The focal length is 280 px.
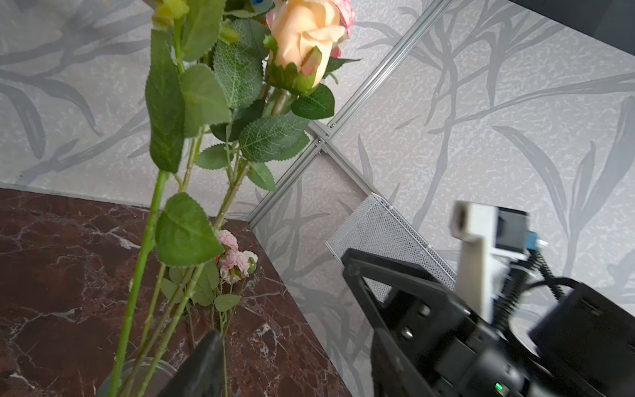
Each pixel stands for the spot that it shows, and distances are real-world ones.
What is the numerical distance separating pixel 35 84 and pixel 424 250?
810mm

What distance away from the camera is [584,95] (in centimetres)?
66.4

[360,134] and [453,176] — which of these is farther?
[360,134]

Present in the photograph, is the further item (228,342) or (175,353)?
(228,342)

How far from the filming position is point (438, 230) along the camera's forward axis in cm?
75.0

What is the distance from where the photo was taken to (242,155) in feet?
0.628

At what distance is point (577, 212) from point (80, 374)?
917mm

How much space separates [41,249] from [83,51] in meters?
0.282

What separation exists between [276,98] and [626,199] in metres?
0.779

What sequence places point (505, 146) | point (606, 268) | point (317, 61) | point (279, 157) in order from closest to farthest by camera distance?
point (317, 61)
point (279, 157)
point (606, 268)
point (505, 146)

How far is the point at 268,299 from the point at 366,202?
0.346 m

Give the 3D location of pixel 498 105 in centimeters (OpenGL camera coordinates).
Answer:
(45.1, 22.0, -73.4)

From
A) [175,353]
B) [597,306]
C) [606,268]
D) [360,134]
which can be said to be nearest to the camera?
[597,306]

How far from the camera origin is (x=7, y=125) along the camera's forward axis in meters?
0.381

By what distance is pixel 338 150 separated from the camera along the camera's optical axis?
87.6cm

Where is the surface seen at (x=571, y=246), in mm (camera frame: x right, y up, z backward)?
(533, -93, -641)

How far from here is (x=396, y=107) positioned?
840mm

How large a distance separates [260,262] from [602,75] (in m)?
0.920

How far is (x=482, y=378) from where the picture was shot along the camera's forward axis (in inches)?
8.51

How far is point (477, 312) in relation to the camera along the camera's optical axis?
233mm

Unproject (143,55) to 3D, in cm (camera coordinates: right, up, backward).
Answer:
(-29.3, 22.5, -43.8)

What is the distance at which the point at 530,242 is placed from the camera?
0.797 ft
